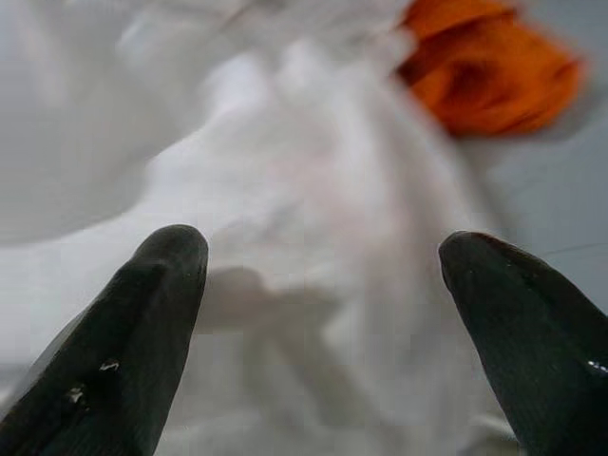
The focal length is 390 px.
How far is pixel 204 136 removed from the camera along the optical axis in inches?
5.67

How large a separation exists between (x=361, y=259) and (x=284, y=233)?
0.03 metres

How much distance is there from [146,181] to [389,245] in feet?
0.28

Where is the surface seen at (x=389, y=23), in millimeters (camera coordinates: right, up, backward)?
(47, 119, -221)

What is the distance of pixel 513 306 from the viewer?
74 millimetres

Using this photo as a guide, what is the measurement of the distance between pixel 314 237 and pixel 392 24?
159 millimetres

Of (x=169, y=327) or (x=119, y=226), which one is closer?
(x=169, y=327)

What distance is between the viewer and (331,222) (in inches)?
5.23

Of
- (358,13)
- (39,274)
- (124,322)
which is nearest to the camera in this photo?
(124,322)

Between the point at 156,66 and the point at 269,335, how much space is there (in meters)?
0.12

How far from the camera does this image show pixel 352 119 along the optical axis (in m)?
0.17

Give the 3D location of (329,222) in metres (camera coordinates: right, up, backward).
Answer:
(0.007, 0.003, -0.133)

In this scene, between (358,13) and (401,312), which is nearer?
(401,312)

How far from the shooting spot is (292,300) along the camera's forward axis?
119mm

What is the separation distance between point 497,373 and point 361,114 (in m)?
0.12

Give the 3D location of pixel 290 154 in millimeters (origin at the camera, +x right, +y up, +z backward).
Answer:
(-7, 29, -149)

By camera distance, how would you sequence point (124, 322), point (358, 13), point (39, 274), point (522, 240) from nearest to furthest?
1. point (124, 322)
2. point (39, 274)
3. point (522, 240)
4. point (358, 13)

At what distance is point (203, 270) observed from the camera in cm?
9.9

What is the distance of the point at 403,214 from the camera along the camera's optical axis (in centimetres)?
14.0

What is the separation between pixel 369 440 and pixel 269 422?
0.103ft

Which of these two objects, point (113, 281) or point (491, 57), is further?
point (491, 57)

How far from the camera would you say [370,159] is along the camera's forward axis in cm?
15.2

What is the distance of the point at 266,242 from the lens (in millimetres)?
126
